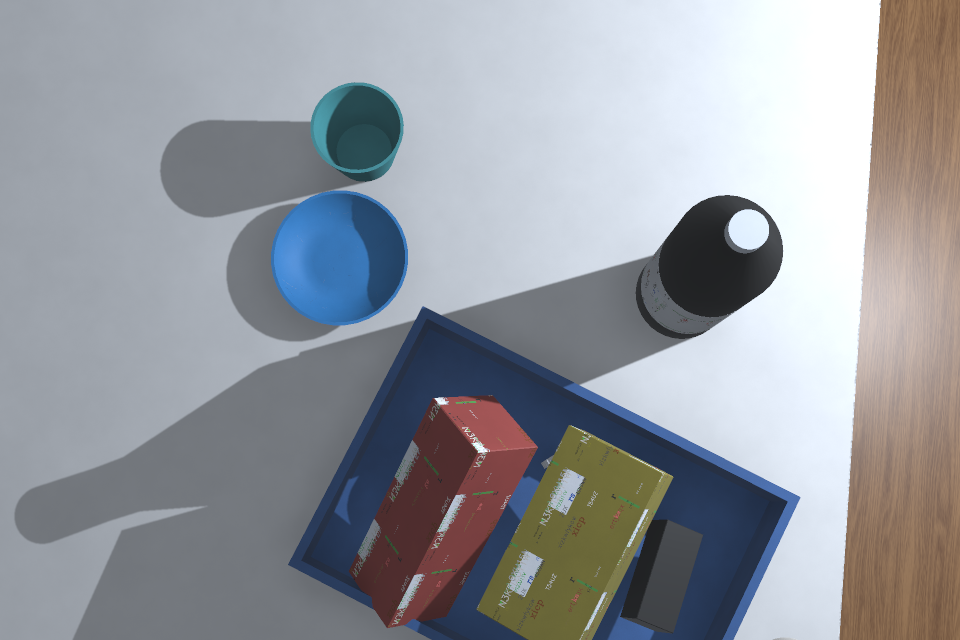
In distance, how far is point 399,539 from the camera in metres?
1.130

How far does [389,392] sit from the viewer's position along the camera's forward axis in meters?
1.193

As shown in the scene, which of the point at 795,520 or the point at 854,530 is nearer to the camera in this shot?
the point at 795,520

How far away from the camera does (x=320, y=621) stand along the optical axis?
4.033 ft

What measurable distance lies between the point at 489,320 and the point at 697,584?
31.7 centimetres

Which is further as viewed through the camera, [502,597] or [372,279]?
[372,279]

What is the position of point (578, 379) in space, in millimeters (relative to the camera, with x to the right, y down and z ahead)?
(95, 57, 1262)

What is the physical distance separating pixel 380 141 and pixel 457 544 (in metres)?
0.409

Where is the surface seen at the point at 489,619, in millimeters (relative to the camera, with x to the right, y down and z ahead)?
(9, 280, 1228)

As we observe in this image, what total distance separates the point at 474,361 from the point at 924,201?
97.7cm

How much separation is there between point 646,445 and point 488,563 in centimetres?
18.7

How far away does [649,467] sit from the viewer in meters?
1.103

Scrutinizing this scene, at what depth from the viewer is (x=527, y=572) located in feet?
3.666

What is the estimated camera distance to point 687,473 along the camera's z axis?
1.248 metres

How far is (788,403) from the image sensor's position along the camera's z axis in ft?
4.135

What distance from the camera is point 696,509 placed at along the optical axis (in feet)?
4.079

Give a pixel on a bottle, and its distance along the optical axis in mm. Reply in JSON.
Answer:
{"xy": [709, 266], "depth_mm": 1011}

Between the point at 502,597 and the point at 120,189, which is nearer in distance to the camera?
the point at 502,597

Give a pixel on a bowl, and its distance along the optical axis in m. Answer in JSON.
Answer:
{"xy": [339, 257], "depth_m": 1.271}
